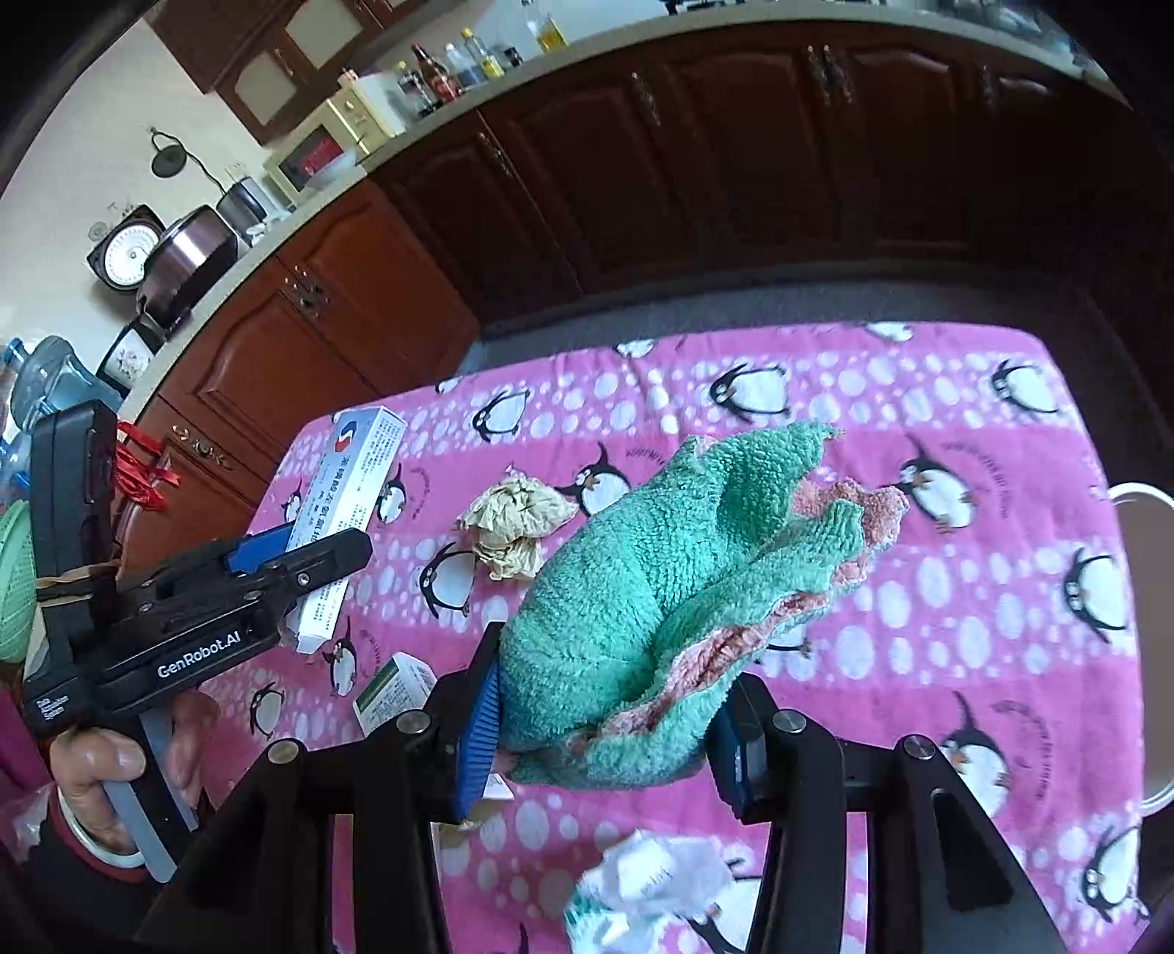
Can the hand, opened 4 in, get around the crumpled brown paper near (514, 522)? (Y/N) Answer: Y.
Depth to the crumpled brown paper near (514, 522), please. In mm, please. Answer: 242 mm.
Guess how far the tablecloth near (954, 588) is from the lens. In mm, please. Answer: 158 mm.
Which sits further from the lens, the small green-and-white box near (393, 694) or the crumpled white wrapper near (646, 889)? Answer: The small green-and-white box.
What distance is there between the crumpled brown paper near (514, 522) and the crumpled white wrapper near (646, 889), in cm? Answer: 19.0 cm.
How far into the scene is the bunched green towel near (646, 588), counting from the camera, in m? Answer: 0.100 m.
